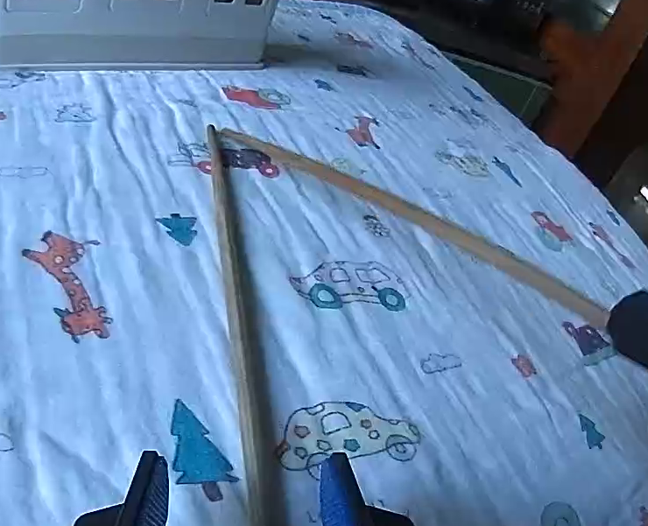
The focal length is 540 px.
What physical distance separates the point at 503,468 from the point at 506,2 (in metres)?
1.045

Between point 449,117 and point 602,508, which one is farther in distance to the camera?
point 449,117

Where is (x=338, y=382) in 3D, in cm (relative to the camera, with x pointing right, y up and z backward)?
(0.5, -4.0, -18.2)

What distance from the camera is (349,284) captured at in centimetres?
22.1

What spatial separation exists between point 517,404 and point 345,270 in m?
0.091

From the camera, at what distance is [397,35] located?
0.582m

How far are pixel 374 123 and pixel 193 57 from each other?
12.5cm

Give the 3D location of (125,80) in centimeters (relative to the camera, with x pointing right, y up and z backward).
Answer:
(-11.3, 11.1, -29.3)

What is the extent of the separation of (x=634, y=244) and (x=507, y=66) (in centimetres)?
69.3

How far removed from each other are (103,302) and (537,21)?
45.93 inches

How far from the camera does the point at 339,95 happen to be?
37.2cm

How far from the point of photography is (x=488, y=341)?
0.752 feet

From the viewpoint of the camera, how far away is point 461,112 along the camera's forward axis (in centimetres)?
45.5

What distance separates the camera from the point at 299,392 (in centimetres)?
17.2

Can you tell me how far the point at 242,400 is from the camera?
0.159 metres

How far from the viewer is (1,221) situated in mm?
179

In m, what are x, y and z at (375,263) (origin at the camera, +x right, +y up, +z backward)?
(0.023, 0.000, -0.238)

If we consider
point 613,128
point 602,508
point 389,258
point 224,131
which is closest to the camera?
point 602,508

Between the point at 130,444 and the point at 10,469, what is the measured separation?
35 mm

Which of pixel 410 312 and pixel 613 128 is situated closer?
pixel 410 312

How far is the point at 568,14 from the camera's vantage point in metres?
1.063

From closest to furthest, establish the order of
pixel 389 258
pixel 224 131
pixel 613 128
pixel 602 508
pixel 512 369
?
pixel 602 508
pixel 512 369
pixel 389 258
pixel 224 131
pixel 613 128

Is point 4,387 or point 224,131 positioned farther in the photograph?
point 224,131
